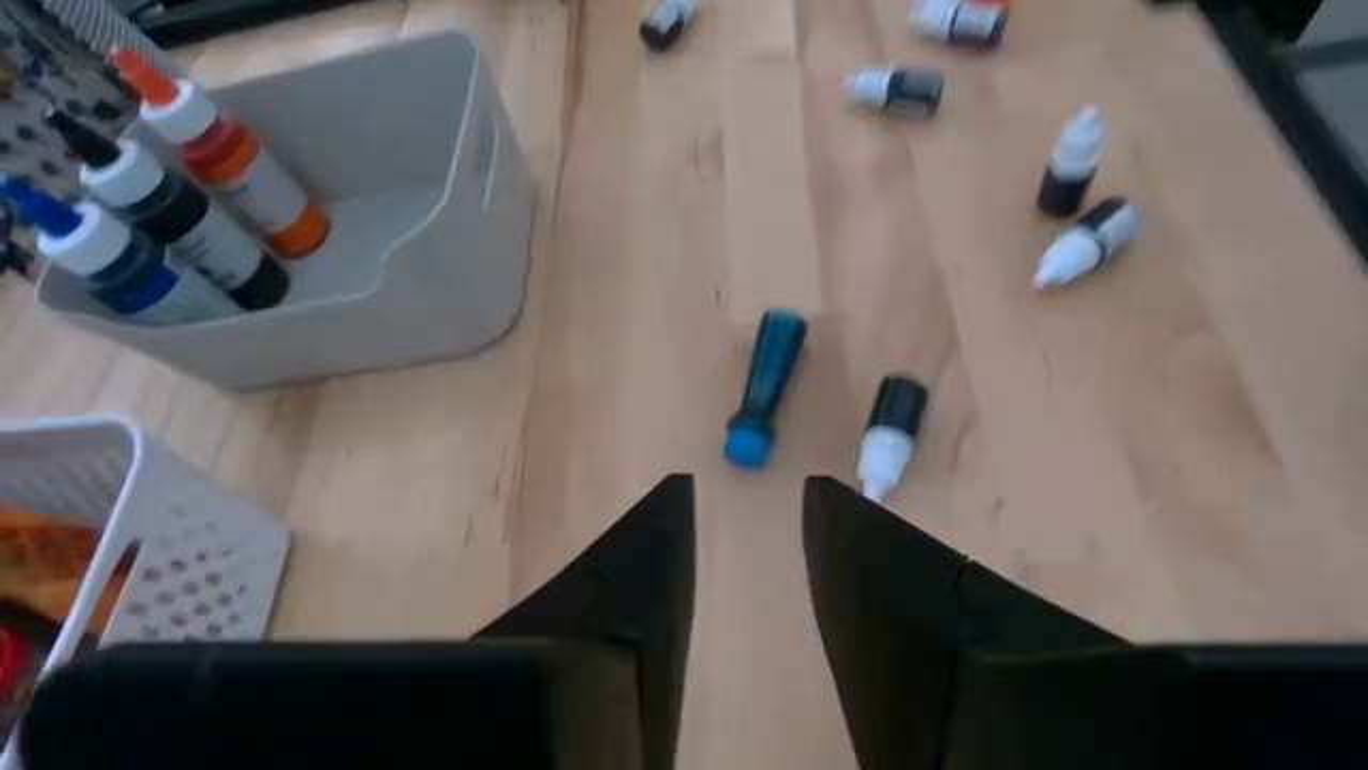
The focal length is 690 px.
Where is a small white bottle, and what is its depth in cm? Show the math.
Pixel: (1104, 232)
Edges: (1035, 287), (1136, 205)
Apparent size = √((1136 - 1035)² + (287 - 205)²) = 130 px
True size ≈ 5.1 cm
Depth = focal length × true size / apparent size = 690 × 5.1 / 130 = 27.1 cm
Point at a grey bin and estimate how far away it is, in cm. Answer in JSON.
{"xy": [381, 120], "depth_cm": 36.4}
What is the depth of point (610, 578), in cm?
7.1
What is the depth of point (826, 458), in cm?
26.7
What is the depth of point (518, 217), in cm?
33.4
